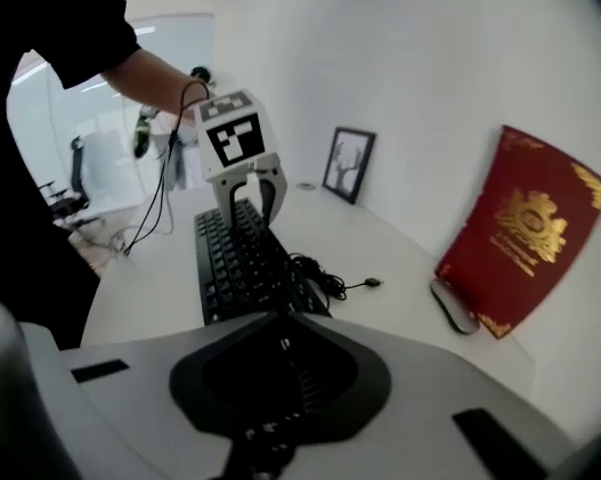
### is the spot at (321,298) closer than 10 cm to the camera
no

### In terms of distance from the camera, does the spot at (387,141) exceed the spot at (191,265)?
yes

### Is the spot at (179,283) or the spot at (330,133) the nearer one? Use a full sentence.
Of the spot at (179,283) and the spot at (330,133), the lower depth value goes to the spot at (179,283).

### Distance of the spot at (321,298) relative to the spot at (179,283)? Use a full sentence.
The actual distance between the spot at (179,283) and the spot at (321,298) is close to 20.3 cm.

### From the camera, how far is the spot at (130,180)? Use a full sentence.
The distance between the lens and the spot at (130,180) is 158.5 cm.

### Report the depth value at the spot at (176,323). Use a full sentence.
The distance from the camera to the spot at (176,323) is 16.8 cm.

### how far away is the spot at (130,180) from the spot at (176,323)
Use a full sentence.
The Euclidean distance from the spot at (176,323) to the spot at (130,180) measures 267.2 cm.

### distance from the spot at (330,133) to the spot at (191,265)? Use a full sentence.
A straight line from the spot at (330,133) to the spot at (191,265) would be 56.3 cm long.

